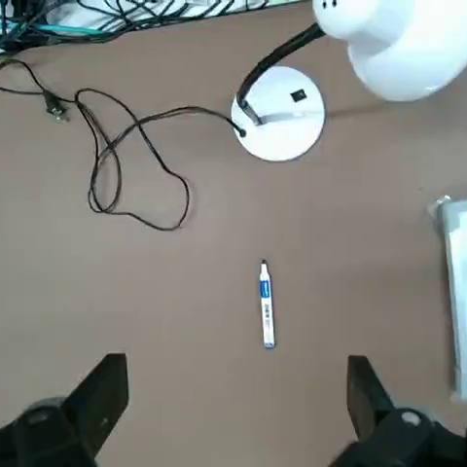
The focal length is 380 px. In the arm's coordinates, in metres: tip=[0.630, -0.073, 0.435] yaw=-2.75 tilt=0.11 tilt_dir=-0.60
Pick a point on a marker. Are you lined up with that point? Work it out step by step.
Marker: at (267, 305)
Going straight down, the gripper lands at: (275, 262)
Error right in the picture ≈ -0.014 m
Error up in the picture ≈ -0.068 m
Picture right, in the arm's axes = (cos(yaw), sin(yaw)) = (cos(-2.75), sin(-2.75)) = (-0.924, -0.382)
Picture up, in the arm's axes = (-sin(yaw), cos(yaw)) = (0.382, -0.924)
Move = error right * picture right + error up * picture up = -0.014 * (-0.924, -0.382) + (-0.068) * (0.382, -0.924) = (-0.013, 0.068) m
New position = tip + move = (0.630, -0.073) + (-0.013, 0.068) = (0.617, -0.005) m
Distance to move = sqrt((-0.013)^2 + 0.068^2) = 0.069 m
Lined up (within 0.02 m)? 0.069 >= 0.02, so no
